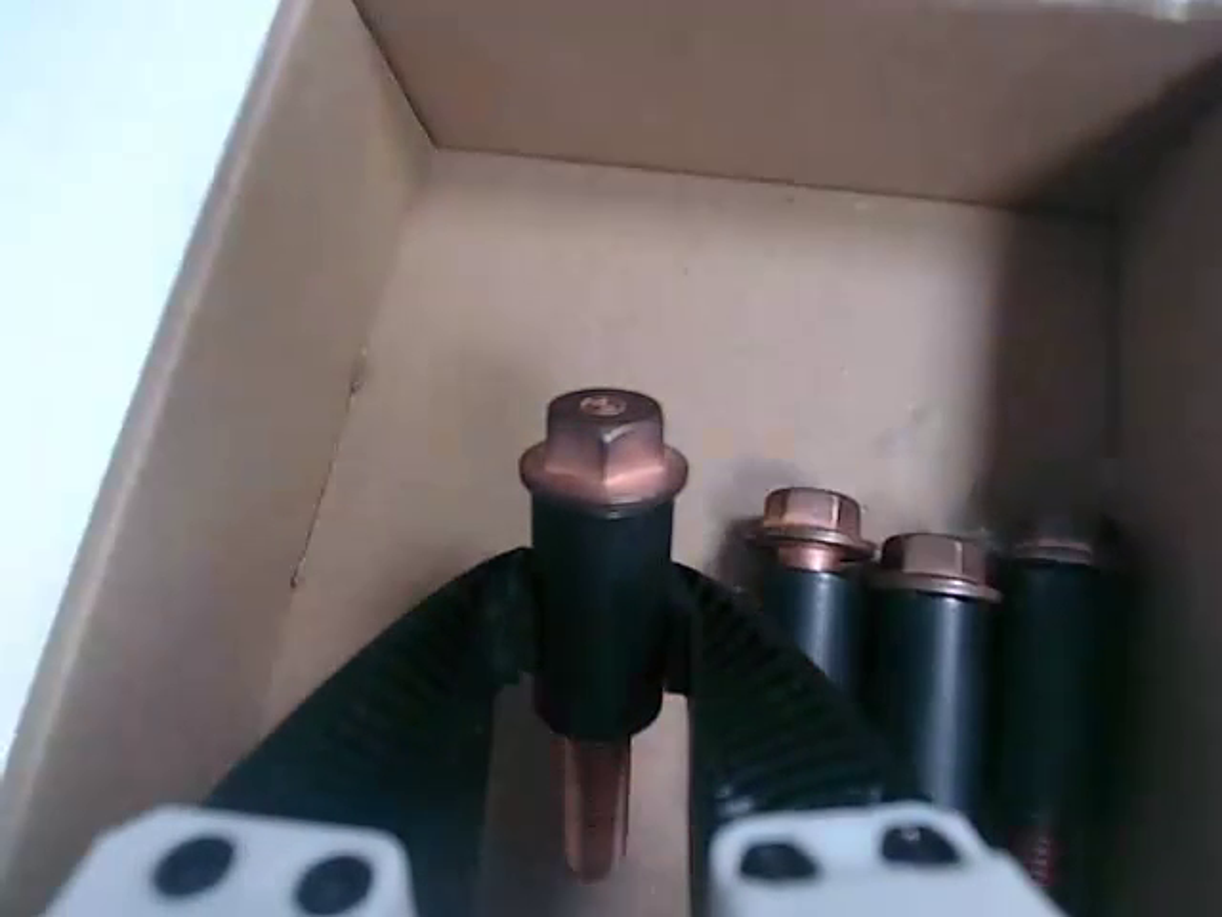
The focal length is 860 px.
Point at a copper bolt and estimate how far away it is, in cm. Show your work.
Location: (812, 526)
Edges: (757, 529), (860, 529)
Size in pixels = 860 − 757 = 103 px
Actual size ≈ 1.7 cm
Depth = focal length × actual size ÷ size in pixels = 860 × 1.7 ÷ 103 = 14.2 cm
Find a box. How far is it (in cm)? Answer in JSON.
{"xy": [892, 243], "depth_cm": 17.4}
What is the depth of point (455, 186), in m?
0.188
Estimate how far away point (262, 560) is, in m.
0.148
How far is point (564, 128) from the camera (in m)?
0.175
